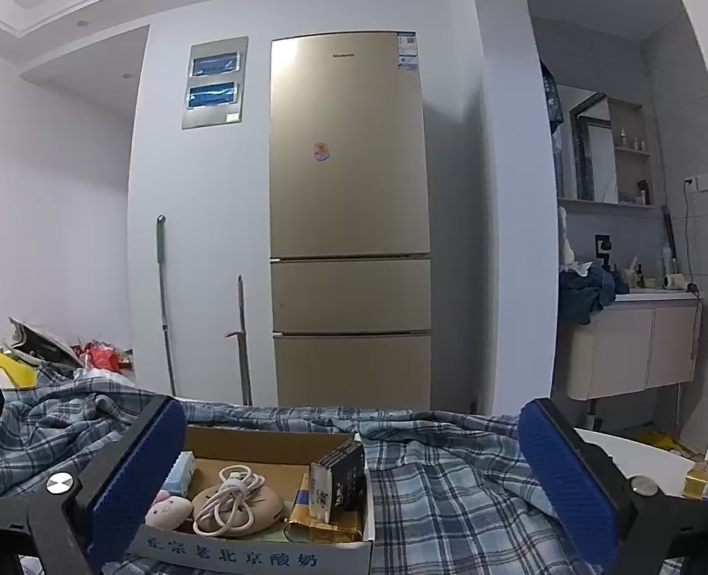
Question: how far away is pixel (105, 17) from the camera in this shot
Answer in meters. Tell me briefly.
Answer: 1.60 m, roughly.

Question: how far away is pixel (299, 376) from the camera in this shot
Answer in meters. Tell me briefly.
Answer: 1.30 m, roughly.

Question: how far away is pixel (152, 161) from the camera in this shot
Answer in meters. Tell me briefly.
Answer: 1.77 m, roughly.

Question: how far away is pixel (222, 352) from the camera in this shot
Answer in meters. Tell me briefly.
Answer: 1.81 m, roughly.

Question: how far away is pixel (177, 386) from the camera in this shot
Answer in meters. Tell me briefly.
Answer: 1.83 m, roughly.

